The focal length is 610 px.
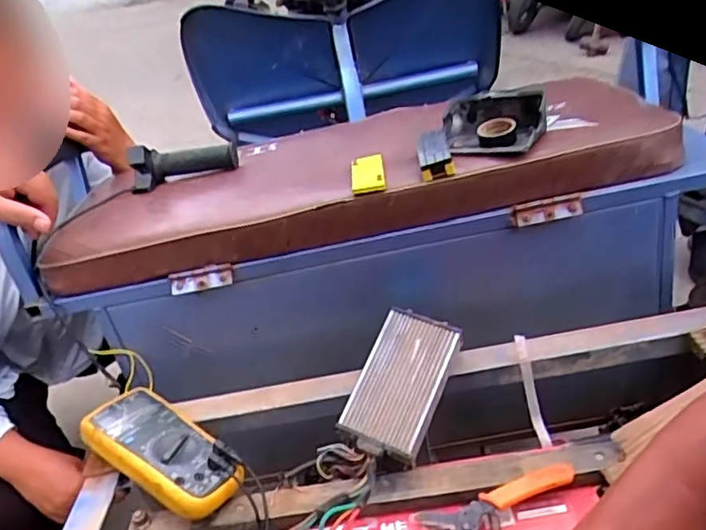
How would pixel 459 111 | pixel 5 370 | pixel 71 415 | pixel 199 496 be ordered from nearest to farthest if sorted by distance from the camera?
pixel 199 496 < pixel 459 111 < pixel 5 370 < pixel 71 415

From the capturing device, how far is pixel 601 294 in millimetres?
758

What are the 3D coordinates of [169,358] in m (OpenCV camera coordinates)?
(-0.231, 0.118, 0.767)

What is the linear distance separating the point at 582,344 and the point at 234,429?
40.7 centimetres

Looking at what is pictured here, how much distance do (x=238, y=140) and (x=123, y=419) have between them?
2.695 ft

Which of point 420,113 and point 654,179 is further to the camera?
point 420,113

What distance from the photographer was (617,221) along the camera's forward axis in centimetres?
69.6

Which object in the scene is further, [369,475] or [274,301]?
[274,301]

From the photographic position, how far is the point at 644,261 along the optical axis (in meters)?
0.73

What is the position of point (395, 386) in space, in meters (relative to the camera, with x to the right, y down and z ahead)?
(0.045, 0.128, 0.642)

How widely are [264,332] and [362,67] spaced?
73.4 cm

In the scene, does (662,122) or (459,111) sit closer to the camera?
(459,111)

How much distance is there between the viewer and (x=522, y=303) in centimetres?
76.3

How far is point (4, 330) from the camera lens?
104.4 centimetres

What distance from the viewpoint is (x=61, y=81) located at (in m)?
0.83

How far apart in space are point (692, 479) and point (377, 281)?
43.7cm

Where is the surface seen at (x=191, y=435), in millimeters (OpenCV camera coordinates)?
(-172, 182, 650)

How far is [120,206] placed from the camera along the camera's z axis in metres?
0.81

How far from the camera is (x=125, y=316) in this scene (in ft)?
2.39

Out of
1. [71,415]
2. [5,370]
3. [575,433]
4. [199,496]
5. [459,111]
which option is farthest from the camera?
[71,415]

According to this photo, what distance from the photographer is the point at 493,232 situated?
0.69m

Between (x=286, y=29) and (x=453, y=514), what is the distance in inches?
36.12

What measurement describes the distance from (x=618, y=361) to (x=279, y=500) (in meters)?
0.40
